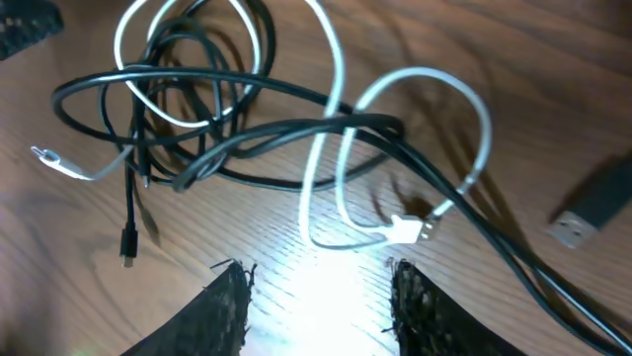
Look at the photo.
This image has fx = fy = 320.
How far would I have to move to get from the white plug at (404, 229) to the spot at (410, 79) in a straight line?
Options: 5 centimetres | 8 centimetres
8 centimetres

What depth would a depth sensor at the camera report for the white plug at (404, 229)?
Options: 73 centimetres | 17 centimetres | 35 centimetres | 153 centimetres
17 centimetres

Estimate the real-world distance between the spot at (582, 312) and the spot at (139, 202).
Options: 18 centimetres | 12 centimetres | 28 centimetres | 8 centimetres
28 centimetres

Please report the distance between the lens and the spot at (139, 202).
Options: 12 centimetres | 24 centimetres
24 centimetres

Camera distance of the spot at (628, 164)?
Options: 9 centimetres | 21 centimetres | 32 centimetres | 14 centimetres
14 centimetres

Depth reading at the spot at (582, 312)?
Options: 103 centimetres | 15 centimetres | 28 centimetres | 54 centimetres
15 centimetres

